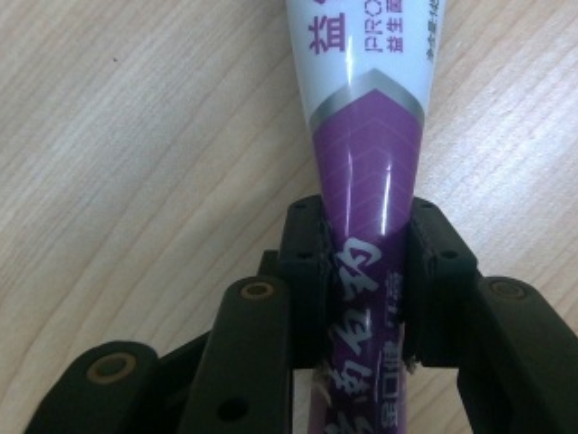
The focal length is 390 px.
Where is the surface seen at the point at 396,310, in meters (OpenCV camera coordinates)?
(0.023, 0.020, 0.083)

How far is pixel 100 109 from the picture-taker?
0.114 m

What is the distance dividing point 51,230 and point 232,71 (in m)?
0.071

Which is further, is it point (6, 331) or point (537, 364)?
point (6, 331)

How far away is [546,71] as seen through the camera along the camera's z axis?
0.103 metres

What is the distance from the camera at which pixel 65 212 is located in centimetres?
12.0

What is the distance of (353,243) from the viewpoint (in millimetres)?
81

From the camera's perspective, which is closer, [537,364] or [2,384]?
[537,364]

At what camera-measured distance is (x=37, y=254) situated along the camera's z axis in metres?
0.123

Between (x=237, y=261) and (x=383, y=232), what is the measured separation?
2.11 inches

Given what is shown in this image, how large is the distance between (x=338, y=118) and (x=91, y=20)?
78 millimetres

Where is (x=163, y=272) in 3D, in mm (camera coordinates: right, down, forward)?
(-37, 17, 121)

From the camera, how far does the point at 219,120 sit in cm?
11.2

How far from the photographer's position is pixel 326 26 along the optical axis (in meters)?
0.076

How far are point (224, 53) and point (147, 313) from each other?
3.16 inches

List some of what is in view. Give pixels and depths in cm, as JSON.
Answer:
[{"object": "toothpaste tube", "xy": [365, 116], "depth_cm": 7.6}]

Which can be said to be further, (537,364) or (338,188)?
(338,188)

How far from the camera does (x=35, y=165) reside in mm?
118
